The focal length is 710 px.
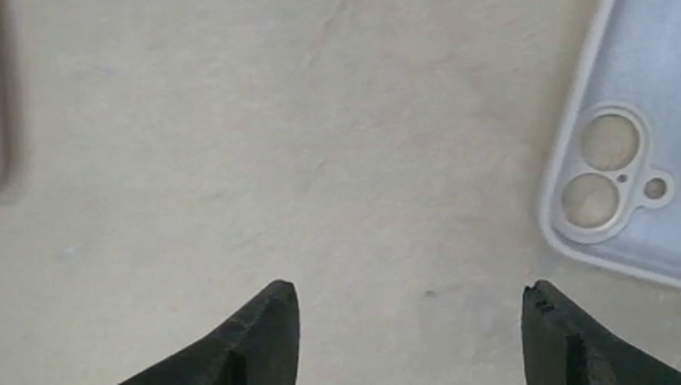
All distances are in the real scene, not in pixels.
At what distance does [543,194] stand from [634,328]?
0.051 meters

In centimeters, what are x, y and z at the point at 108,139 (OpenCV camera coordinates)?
(-6.9, -1.6, 22.4)

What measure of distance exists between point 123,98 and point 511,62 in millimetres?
115

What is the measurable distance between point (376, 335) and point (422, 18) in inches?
3.83

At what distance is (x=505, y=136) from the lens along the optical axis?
202 millimetres

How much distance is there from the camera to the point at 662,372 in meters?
0.091

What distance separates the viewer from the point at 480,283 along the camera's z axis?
0.698 ft

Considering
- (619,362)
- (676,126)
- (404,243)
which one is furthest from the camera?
(404,243)

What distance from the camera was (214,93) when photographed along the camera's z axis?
0.215 m

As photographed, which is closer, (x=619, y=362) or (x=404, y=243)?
(x=619, y=362)

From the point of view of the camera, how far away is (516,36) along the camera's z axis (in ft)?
0.641

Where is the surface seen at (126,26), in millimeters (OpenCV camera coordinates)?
(-61, -48, 215)

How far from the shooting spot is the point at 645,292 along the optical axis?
0.204 m

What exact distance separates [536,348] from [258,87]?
0.393 feet

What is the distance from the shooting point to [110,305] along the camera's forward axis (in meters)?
0.237

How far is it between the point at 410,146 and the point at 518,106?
3.3 cm

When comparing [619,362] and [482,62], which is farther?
[482,62]

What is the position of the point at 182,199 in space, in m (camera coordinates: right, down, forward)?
(-0.048, 0.002, 0.224)

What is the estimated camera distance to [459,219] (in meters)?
0.210

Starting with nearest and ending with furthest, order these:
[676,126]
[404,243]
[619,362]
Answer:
[619,362] → [676,126] → [404,243]

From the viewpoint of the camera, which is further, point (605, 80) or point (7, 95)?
point (7, 95)

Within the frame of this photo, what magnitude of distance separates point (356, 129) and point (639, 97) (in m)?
0.081

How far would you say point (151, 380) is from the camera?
0.096 meters
